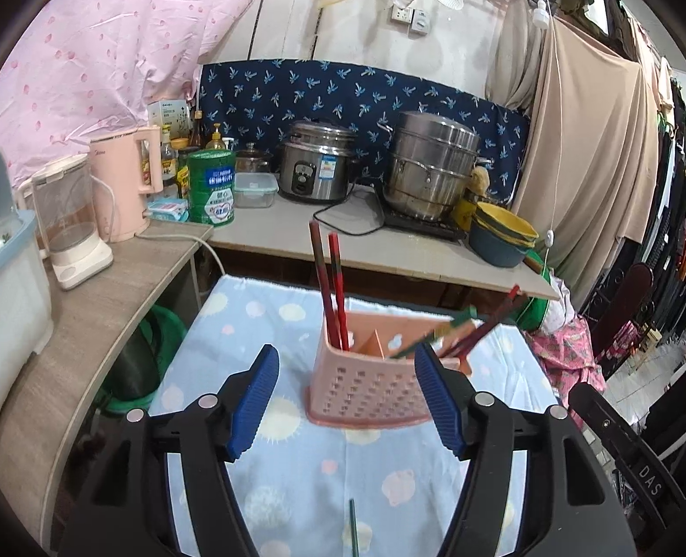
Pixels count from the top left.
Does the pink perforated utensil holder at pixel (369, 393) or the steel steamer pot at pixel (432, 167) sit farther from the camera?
steel steamer pot
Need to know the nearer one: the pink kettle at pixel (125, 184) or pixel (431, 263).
pink kettle at pixel (125, 184)
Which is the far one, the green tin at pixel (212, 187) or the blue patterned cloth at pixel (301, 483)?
green tin
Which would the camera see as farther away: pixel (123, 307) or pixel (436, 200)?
pixel (436, 200)
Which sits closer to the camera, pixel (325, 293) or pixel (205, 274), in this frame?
pixel (325, 293)
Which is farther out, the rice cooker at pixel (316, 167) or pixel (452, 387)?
rice cooker at pixel (316, 167)
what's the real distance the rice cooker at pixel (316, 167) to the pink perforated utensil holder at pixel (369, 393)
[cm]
69.8
